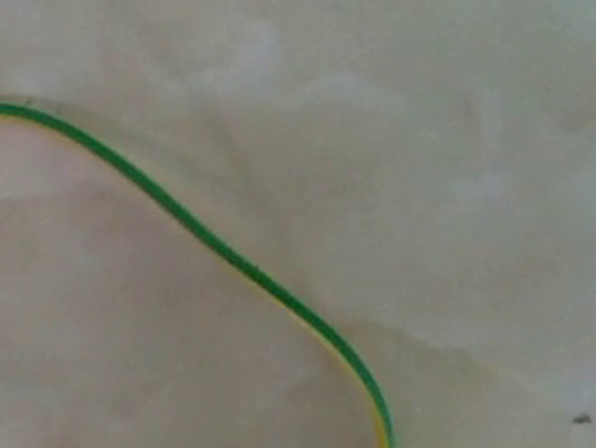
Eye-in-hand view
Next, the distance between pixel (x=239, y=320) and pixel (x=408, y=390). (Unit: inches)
0.8 in
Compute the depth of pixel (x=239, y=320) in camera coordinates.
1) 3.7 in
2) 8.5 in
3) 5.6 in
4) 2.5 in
1) 3.7 in
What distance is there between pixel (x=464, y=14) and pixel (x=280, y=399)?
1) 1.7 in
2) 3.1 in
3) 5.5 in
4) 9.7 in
1) 1.7 in
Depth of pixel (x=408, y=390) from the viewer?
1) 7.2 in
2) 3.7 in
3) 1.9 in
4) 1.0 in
2) 3.7 in
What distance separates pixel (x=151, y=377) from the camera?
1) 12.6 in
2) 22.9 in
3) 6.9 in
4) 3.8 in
4) 3.8 in
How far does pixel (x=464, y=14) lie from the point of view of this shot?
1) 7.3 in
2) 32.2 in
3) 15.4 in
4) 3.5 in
4) 3.5 in
